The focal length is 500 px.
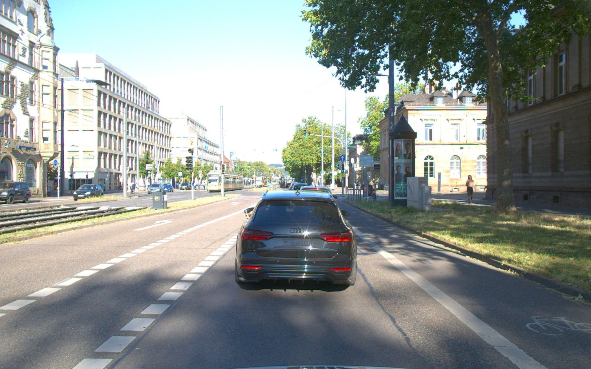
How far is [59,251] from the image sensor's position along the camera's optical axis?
10.9 metres

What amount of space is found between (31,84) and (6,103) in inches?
211

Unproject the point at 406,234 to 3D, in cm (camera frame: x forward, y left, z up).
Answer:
(1612, -345, -164)

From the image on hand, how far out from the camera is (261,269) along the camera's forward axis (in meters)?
6.77

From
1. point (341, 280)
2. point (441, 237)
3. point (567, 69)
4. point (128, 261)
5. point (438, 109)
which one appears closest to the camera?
point (341, 280)

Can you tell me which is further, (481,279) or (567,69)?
(567,69)

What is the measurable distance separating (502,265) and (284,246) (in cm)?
510

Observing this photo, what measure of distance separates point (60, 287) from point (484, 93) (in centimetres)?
2243

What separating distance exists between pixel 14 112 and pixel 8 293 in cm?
4671

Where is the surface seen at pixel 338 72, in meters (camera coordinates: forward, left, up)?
(22.06, -1.71, 4.61)

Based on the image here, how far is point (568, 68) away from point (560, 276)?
21311 mm

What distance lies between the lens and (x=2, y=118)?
1763 inches

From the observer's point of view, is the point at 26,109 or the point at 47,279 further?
the point at 26,109

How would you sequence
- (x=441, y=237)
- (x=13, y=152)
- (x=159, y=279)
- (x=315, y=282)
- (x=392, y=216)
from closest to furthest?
(x=315, y=282), (x=159, y=279), (x=441, y=237), (x=392, y=216), (x=13, y=152)

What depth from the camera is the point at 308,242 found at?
7.03m

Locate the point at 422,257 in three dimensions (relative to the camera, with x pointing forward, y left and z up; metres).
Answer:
(10.90, -2.68, -1.58)

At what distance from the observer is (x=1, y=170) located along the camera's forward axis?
44.4m

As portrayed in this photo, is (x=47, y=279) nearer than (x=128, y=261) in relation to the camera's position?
Yes

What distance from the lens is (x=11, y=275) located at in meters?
8.06

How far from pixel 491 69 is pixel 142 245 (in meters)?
15.3

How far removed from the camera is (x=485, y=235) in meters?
13.3

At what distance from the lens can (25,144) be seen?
160 ft

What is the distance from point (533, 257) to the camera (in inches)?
376
